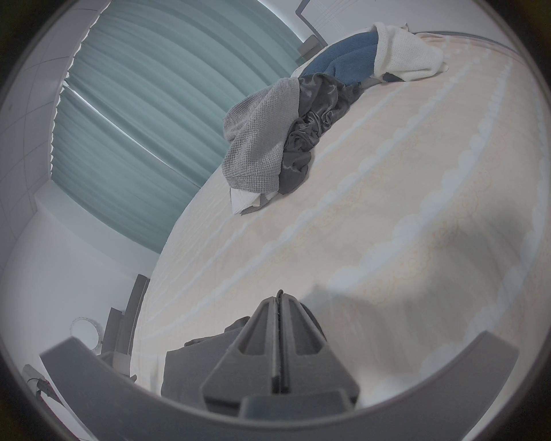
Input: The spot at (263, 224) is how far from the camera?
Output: About 8 in.
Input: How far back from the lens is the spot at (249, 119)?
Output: About 7 in from the camera.
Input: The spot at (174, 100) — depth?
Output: The spot at (174, 100) sits about 37 in away.
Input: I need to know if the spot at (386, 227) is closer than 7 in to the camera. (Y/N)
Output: Y.
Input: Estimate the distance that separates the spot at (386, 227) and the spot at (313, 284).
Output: 3 in or so.
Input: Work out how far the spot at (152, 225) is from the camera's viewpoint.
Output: Around 68 in.
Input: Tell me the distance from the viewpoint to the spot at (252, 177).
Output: Maybe 7 in.
